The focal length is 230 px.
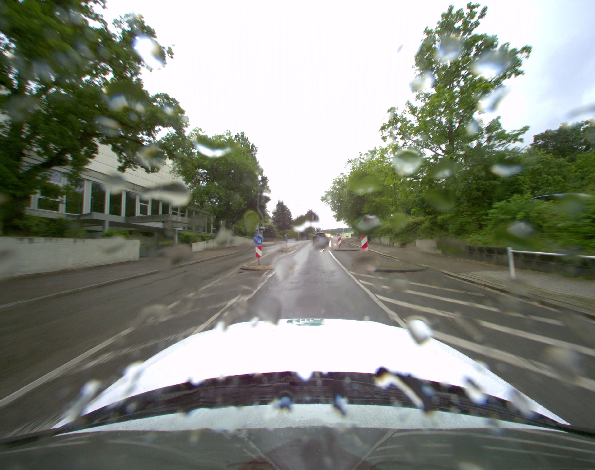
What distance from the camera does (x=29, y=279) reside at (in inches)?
326

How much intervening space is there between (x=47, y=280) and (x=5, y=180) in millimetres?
3672

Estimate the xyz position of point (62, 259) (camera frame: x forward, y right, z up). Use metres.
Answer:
(9.90, -9.89, -1.01)

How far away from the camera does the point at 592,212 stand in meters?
5.81

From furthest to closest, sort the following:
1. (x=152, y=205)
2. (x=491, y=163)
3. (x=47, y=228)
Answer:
(x=152, y=205), (x=47, y=228), (x=491, y=163)

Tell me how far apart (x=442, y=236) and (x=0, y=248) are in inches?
736

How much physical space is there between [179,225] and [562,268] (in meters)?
20.9

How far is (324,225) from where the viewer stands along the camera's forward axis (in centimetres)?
1948

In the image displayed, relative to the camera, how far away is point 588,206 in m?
5.82

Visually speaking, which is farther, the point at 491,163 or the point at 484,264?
the point at 491,163

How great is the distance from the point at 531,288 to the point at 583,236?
9.52 ft

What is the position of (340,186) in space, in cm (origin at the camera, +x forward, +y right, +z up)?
(4264, 808, 890)

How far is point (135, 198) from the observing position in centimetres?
2301

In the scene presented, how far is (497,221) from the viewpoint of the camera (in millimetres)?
8755

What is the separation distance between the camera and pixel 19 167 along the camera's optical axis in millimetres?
8771

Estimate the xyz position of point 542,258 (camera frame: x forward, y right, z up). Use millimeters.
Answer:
(6784, 7367, -708)

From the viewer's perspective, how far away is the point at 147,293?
245 inches

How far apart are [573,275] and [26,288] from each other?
14929 millimetres

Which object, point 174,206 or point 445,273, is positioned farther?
point 174,206

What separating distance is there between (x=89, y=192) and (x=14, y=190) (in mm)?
11354

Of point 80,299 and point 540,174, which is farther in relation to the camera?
point 540,174

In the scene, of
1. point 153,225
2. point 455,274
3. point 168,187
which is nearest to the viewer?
point 455,274

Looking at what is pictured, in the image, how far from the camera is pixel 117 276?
872 centimetres
